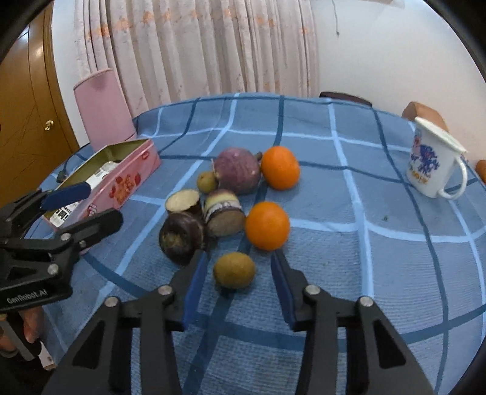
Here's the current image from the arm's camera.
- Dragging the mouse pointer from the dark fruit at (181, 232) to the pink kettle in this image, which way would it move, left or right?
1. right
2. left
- 2
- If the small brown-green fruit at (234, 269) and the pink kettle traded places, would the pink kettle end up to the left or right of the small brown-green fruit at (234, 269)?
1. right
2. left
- 1
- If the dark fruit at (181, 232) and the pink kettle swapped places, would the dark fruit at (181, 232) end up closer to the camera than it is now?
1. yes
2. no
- 2
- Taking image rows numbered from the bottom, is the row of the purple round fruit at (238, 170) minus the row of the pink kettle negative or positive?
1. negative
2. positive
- 1
